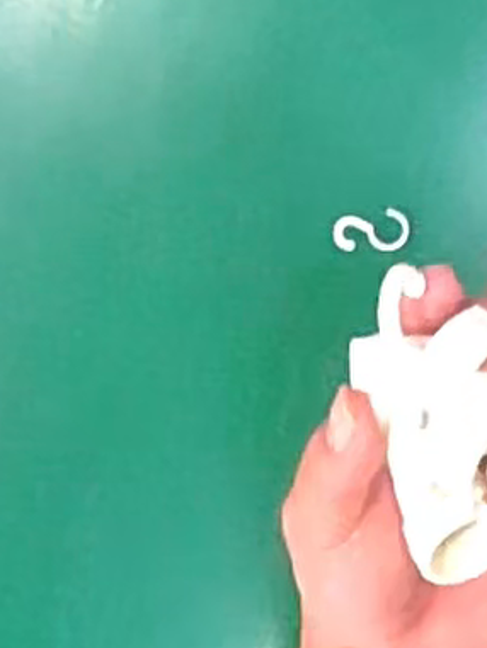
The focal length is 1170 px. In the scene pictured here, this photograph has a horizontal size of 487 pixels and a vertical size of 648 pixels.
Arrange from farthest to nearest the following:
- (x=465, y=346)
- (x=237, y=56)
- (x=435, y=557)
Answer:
(x=237, y=56) > (x=435, y=557) > (x=465, y=346)

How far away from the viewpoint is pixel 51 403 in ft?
3.254

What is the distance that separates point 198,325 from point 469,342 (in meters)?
0.662

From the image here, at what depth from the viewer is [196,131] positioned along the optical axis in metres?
0.923

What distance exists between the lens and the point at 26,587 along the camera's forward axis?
101.5 cm

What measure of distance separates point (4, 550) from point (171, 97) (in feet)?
1.311

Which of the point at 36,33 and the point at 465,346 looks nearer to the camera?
the point at 465,346

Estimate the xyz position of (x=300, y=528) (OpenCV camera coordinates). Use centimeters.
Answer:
(1.7, 5.9, 34.4)

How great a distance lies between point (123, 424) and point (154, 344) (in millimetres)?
70

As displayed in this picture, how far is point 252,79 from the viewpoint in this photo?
909mm

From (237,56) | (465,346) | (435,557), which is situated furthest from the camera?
(237,56)

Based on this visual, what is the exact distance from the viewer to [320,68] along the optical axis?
90.4cm

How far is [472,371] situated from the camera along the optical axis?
0.301 m

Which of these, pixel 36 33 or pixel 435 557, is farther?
pixel 36 33

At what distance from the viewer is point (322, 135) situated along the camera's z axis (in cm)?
91.6

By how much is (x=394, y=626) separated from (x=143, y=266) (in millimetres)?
627

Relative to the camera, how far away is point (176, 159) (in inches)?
36.62

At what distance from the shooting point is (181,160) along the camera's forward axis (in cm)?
92.9

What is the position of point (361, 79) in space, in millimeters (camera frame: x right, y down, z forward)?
(92, -192, 904)

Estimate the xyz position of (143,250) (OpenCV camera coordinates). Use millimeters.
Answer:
(-79, -59, 953)

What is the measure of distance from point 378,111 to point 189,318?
225mm

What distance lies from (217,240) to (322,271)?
0.288ft
